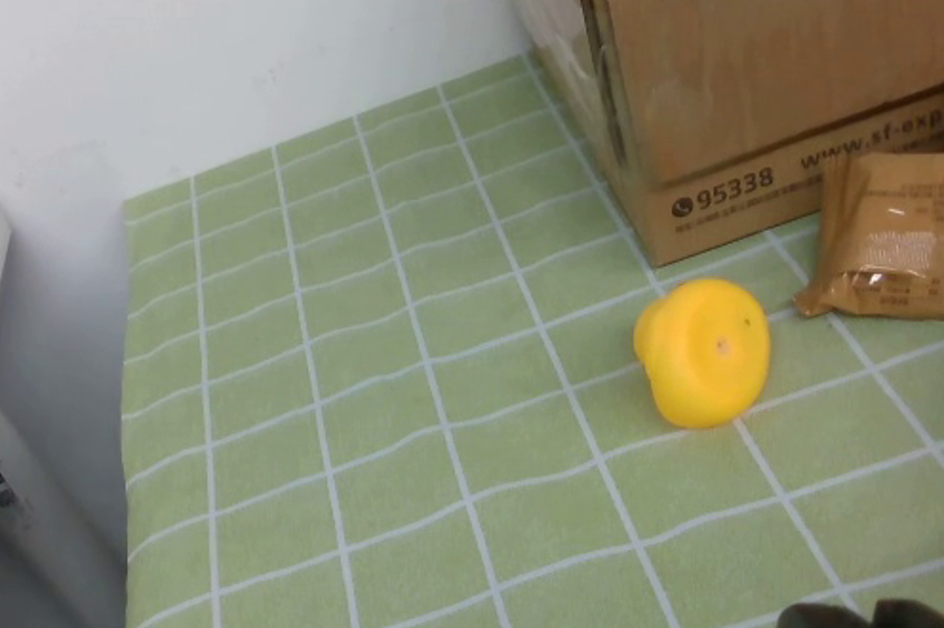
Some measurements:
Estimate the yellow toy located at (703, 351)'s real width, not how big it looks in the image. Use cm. I'd estimate 4.4 centimeters.
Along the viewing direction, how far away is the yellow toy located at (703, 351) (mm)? Depth: 383 millimeters.
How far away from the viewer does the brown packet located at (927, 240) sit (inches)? Approximately 15.4 inches.
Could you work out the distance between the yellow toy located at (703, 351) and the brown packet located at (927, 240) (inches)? About 3.4 inches apart.
